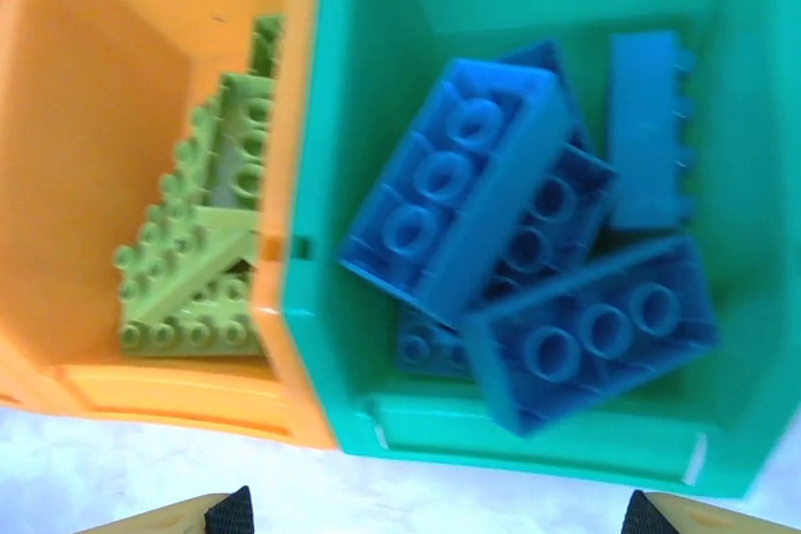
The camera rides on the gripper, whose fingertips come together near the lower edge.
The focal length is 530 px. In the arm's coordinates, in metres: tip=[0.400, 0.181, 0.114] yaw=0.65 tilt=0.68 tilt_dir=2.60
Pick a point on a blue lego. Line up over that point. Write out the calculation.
Blue lego: pixel (585, 337)
Where the gripper would land: (498, 477)
Offset right in the image ≈ 0.026 m
Offset up in the image ≈ 0.038 m
Image right, in the arm's axes = (cos(yaw), sin(yaw)) = (cos(0.65), sin(0.65)) = (0.796, 0.605)
Image up, in the arm's axes = (-sin(yaw), cos(yaw)) = (-0.605, 0.796)
Move = offset right × image right + offset up × image up = 0.026 × (0.796, 0.605) + 0.038 × (-0.605, 0.796) = (-0.002, 0.046) m
New position = tip + move = (0.400, 0.181) + (-0.002, 0.046) = (0.398, 0.227) m
Length of the move = √((-0.002)² + 0.046²) = 0.046 m
Already lined up (within 0.02 m)? 0.046 ≥ 0.02, so no
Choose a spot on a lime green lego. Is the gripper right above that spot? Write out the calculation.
Lime green lego: pixel (268, 26)
Where the gripper would land: (498, 477)
Offset right in the image ≈ -0.088 m
Offset up in the image ≈ 0.170 m
Image right, in the arm's axes = (cos(yaw), sin(yaw)) = (cos(0.65), sin(0.65)) = (0.796, 0.605)
Image up, in the arm's axes = (-sin(yaw), cos(yaw)) = (-0.605, 0.796)
Move = offset right × image right + offset up × image up = -0.088 × (0.796, 0.605) + 0.170 × (-0.605, 0.796) = (-0.173, 0.082) m
New position = tip + move = (0.400, 0.181) + (-0.173, 0.082) = (0.227, 0.263) m
Length of the move = √((-0.173)² + 0.082²) = 0.191 m
Lined up (within 0.02 m)? 0.191 ≥ 0.02, so no
